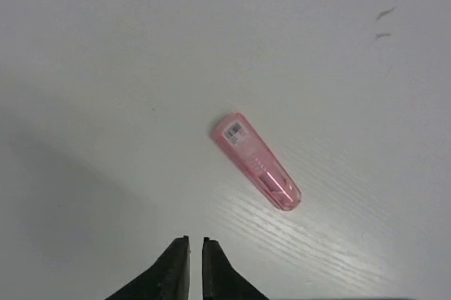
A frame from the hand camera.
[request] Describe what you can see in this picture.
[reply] A small pink, partly see-through object with a barcode label lies on a plain pale surface, with two dark gripper tips at the bottom edge.
[request] Which direction and how far sideways to align the fingertips with the stubby pink marker at (255, 161)?
[reply] 4.0 cm right, more or less.
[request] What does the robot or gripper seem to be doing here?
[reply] It seems to be getting ready to pick up a small object from a pale surface.
[request] What is the depth gap between the gripper fingertips and the stubby pink marker at (255, 161), along the approach direction only?
[reply] Close to 11.3 cm.
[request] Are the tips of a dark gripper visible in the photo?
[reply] Yes, two dark gripper tips show at the bottom edge.
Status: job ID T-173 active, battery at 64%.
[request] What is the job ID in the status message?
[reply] T-173
